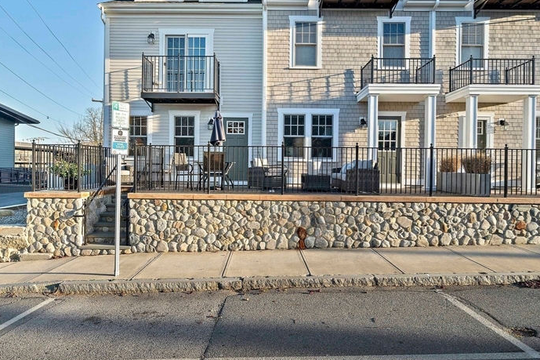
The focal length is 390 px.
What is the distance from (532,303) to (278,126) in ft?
30.8

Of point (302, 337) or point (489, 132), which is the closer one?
point (302, 337)

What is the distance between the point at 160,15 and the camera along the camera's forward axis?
13.4 meters

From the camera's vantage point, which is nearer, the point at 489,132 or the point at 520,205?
the point at 520,205

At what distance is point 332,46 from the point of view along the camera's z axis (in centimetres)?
1337

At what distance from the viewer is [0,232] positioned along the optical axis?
328 inches

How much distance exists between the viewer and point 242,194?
844cm

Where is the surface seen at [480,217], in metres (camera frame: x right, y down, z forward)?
(4.58, 0.81, 8.64)

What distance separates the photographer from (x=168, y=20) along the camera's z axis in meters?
13.4

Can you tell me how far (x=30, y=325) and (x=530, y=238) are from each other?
9383 millimetres

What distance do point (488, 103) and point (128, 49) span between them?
12.6 m

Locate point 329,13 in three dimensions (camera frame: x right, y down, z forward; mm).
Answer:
(2043, -5723, 13350)

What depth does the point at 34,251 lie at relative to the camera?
27.3ft

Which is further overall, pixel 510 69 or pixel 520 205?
pixel 510 69

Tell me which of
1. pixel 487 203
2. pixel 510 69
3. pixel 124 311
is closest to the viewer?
pixel 124 311

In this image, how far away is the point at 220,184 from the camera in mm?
9245

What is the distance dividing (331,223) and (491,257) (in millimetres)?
3077

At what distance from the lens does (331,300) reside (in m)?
5.58

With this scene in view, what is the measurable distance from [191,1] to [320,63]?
197 inches

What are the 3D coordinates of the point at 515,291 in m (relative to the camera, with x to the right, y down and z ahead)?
(3.63, 1.64, 5.95)

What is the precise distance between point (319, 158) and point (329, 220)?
514 centimetres

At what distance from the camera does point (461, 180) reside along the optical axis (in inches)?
381

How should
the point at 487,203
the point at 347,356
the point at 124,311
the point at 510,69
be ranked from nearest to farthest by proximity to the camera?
the point at 347,356 < the point at 124,311 < the point at 487,203 < the point at 510,69
